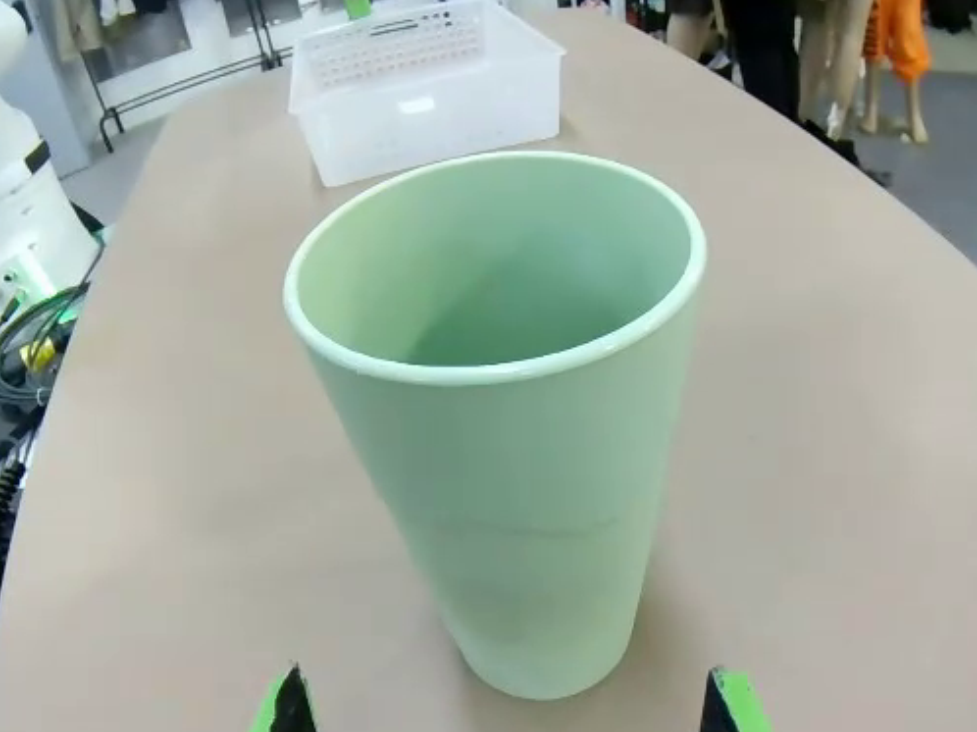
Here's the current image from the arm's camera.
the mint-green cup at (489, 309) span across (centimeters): 7.5
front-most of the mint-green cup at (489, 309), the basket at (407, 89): mint-green cup
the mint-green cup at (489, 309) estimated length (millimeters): 121
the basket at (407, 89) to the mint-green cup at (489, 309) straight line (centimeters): 36.0
